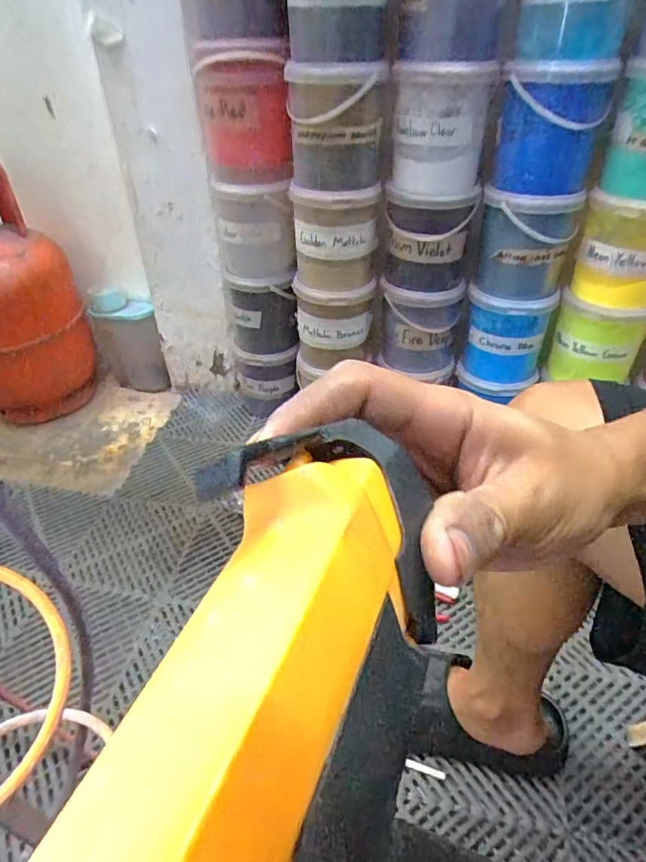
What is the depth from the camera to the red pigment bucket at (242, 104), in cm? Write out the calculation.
Opposite edges: (238, 43), (247, 184)
Physical size parallel to the image plane ≈ 24.6 cm
Size in pixels = √((247 - 238)² + (184 - 43)²) = 141 px
Focal length ≈ 520 px
Depth = focal length · physical size / size in pixels = 520 · 24.6 / 141 = 90.7 cm
